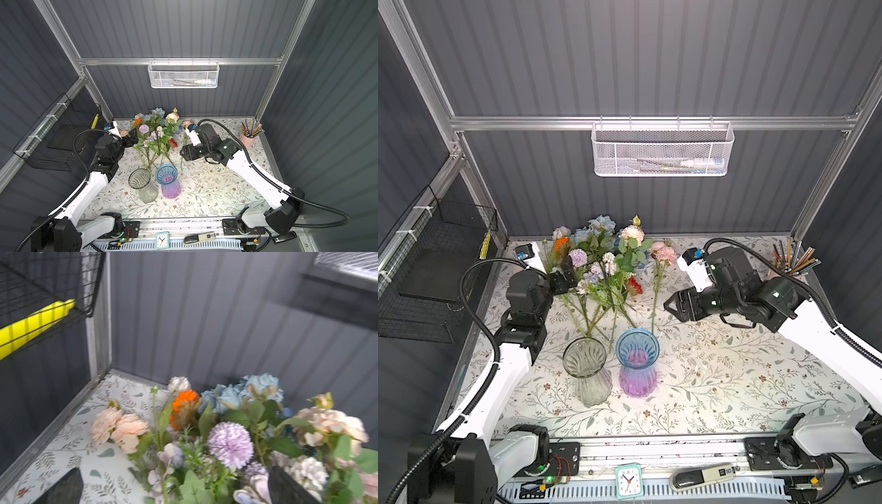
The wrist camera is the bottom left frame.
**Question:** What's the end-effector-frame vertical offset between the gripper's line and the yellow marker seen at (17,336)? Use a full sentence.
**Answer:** To line the gripper up with the yellow marker seen at (17,336) in its own frame, it must move 0.046 meters up.

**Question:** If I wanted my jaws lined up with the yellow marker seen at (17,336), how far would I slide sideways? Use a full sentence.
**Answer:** The left-right offset of the yellow marker seen at (17,336) with respect to the end effector is 0.117 meters to the left.

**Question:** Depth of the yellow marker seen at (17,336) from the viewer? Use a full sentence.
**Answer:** From the viewpoint of this photo, the yellow marker seen at (17,336) is 0.141 meters away.

